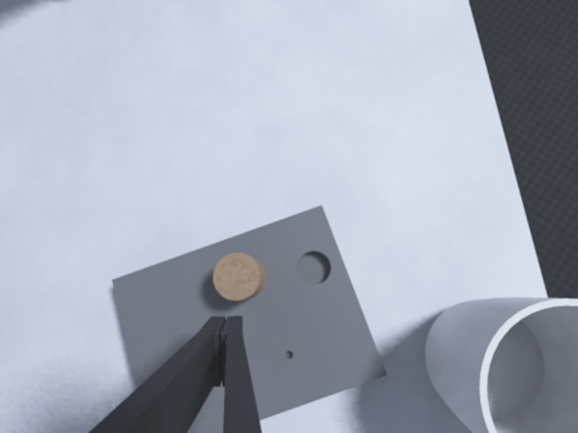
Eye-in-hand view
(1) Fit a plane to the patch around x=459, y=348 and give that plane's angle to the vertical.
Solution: 1 deg
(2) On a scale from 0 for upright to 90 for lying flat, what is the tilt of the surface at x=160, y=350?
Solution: 90 deg
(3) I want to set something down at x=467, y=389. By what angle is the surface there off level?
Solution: 90 deg
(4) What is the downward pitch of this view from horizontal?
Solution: 77 deg
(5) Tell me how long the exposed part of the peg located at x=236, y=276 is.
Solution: 2 cm
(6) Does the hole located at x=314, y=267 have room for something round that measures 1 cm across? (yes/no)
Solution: yes
